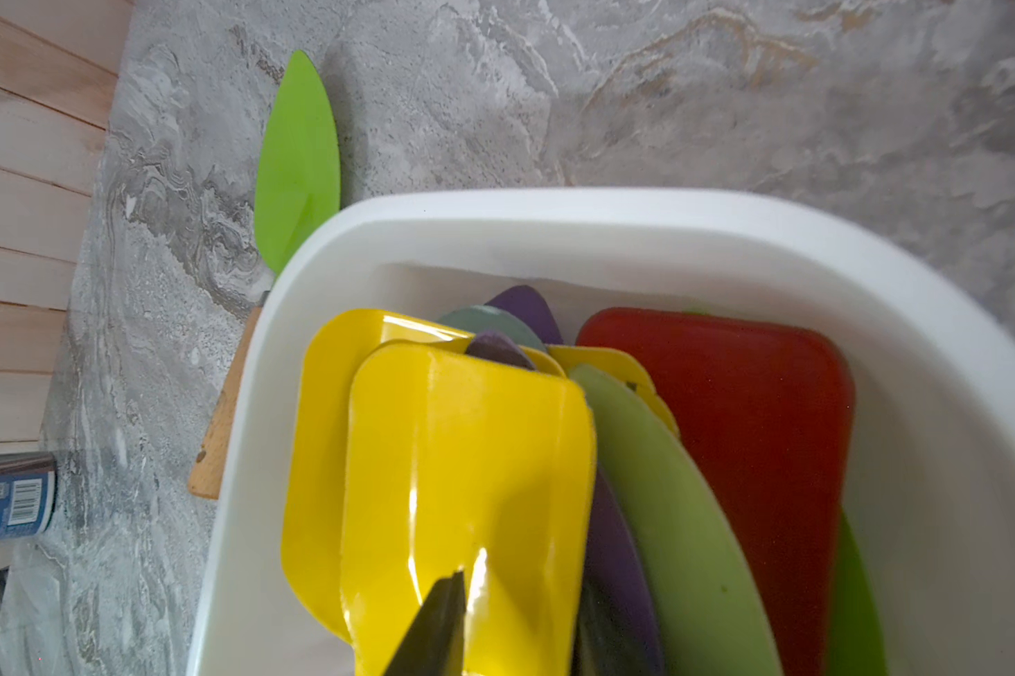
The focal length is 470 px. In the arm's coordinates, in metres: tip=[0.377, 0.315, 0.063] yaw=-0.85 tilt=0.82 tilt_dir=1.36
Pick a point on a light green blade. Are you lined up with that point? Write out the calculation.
Light green blade: at (296, 197)
Where the gripper would land, going straight down: (524, 602)
Error right in the picture: about -0.158 m
Error up in the picture: about 0.136 m
Picture right, in the arm's axes = (cos(yaw), sin(yaw)) = (cos(-0.85), sin(-0.85)) = (0.660, -0.751)
Picture up, in the arm's axes = (-sin(yaw), cos(yaw)) = (0.751, 0.660)
Move = error right * picture right + error up * picture up = -0.158 * (0.660, -0.751) + 0.136 * (0.751, 0.660) = (-0.002, 0.208) m
Goal = tip + move = (0.377, 0.315) + (-0.002, 0.208) = (0.375, 0.523) m
Length of the move = sqrt((-0.002)^2 + 0.208^2) = 0.208 m
Lined up (within 0.02 m)? 0.208 >= 0.02, so no
